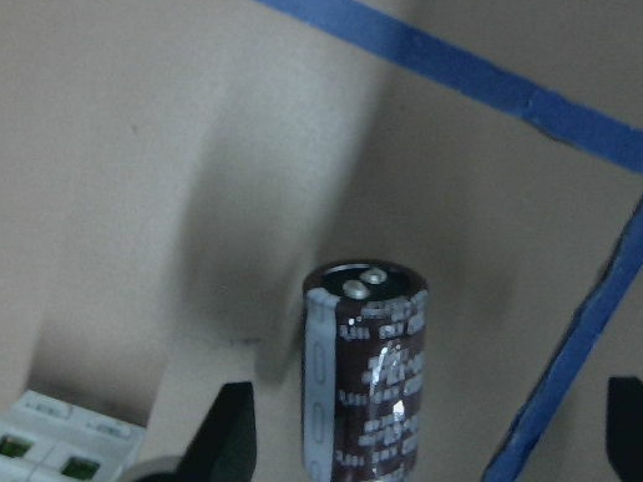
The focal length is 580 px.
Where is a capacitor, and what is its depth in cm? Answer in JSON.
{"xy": [365, 304], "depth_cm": 12.9}
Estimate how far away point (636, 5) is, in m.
0.137
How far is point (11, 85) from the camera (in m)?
0.143
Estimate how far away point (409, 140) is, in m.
0.146
